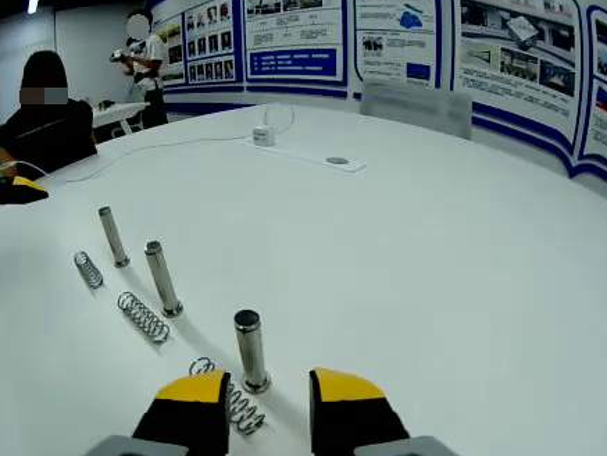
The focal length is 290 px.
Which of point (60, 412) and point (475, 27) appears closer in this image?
point (60, 412)

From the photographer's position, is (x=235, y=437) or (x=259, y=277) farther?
(x=259, y=277)

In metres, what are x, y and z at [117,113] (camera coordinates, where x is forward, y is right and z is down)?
(1.775, -1.391, -0.895)

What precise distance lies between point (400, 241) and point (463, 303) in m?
0.10

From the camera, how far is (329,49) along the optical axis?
2.09 metres

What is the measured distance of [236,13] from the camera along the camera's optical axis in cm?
241.4

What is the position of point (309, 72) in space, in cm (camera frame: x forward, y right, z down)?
(232.0, 7.8, -136.1)

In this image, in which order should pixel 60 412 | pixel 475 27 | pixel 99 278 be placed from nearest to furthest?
1. pixel 60 412
2. pixel 99 278
3. pixel 475 27

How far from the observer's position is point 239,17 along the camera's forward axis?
95.50 inches

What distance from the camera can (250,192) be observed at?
375mm

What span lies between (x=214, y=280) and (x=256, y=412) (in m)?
0.12

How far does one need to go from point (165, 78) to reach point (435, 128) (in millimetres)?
4147

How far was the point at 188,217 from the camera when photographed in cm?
31.3

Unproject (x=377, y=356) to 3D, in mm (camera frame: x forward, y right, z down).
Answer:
(169, 48, 81)

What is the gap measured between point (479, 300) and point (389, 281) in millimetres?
84

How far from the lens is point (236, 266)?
243 mm

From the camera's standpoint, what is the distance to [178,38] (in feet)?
10.18

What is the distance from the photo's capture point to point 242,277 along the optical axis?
0.23m

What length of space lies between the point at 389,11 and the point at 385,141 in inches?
68.87

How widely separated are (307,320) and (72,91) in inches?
197.04

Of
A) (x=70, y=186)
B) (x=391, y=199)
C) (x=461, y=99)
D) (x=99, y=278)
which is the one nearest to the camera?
(x=99, y=278)

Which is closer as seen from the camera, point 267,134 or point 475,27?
point 267,134

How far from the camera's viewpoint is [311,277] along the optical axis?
9.22 inches
